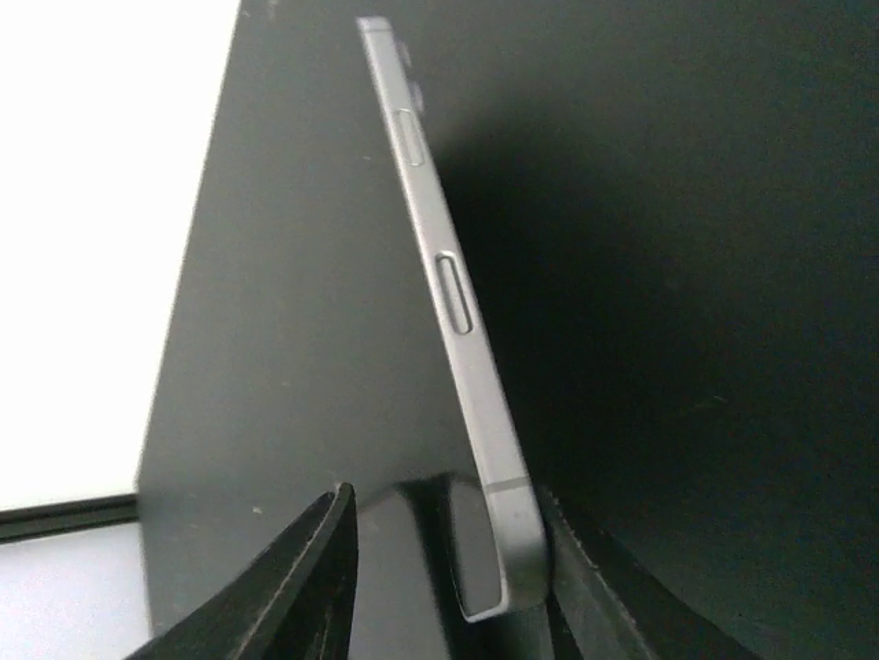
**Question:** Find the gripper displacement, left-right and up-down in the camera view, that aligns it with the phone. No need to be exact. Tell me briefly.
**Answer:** That's 8 mm right and 9 mm up.

